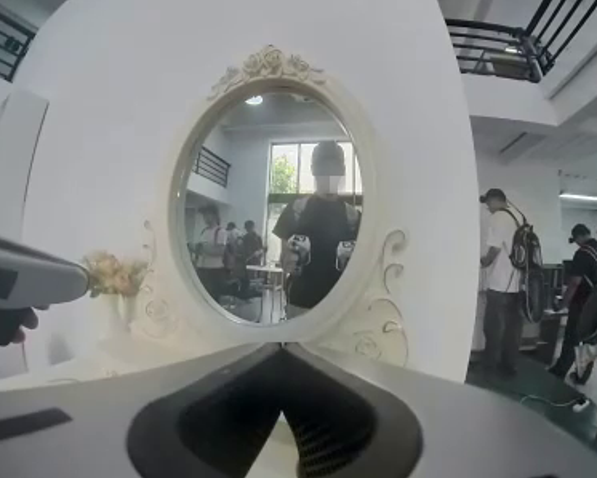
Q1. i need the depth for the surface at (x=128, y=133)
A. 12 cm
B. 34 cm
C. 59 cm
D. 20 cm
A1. C. 59 cm

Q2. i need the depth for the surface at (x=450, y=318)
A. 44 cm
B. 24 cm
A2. A. 44 cm

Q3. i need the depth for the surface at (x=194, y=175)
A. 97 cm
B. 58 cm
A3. B. 58 cm

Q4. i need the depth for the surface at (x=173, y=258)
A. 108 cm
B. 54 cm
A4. B. 54 cm

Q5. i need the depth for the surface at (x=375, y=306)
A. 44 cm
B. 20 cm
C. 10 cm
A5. A. 44 cm

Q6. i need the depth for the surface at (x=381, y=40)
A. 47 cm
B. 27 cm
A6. A. 47 cm

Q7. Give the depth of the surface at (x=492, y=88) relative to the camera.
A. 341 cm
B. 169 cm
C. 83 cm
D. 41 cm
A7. B. 169 cm

